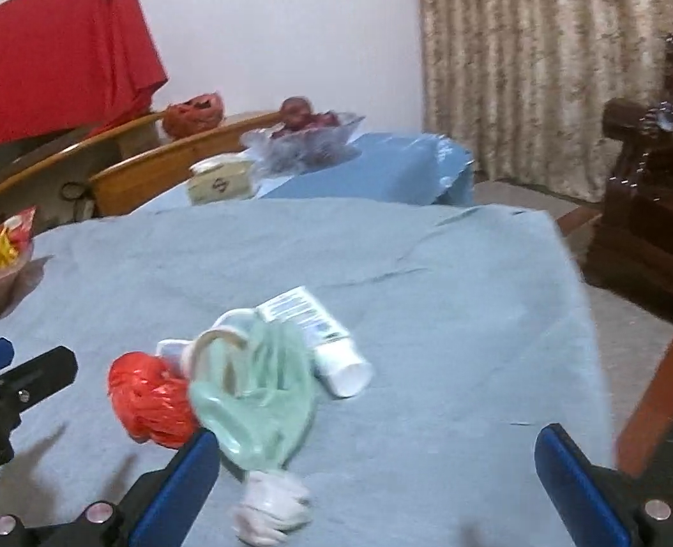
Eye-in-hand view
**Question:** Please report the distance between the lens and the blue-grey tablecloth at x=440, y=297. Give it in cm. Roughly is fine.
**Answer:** 32 centimeters.

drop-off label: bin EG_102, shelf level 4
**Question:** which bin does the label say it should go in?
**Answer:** it should go in bin EG_102.

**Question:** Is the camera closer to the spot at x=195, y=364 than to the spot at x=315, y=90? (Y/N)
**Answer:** Y.

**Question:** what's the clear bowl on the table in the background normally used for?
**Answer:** holding fruit or food

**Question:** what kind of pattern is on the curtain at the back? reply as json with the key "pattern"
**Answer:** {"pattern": "floral"}

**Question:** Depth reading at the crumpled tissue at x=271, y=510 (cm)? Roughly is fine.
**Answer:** 15 centimeters.

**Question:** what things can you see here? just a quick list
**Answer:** red plastic bundle, pale green plastic bag, white tube, roll of tape, bowl of fruit, cloth-covered table, curtain, gripper fingers

